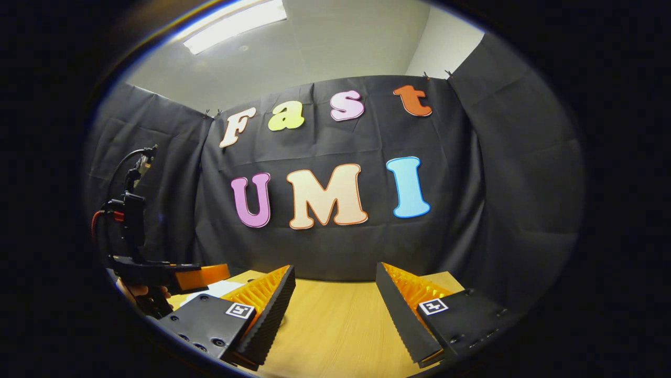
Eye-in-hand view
Based on this photo, what's the distance between the surface at (422,272) and the surface at (379,311)? A rough figure will do. -> Approximately 325 millimeters.
Which one is more distant from the lens: the surface at (416,78) or the surface at (442,149)? -> The more distant is the surface at (416,78).
Let me know the depth of the surface at (265,185). A rough figure will do. -> Maybe 812 millimeters.
Which is nearer to us in this shot, the surface at (289,238) or the surface at (379,311)? -> Should be the surface at (379,311).
Report the point-to-point distance between the surface at (313,247) and the surface at (289,238). A rough figure will do. -> They're about 128 millimeters apart.
Looking at this photo, what's the depth of the surface at (313,247)? A rough figure will do. -> 741 millimeters.
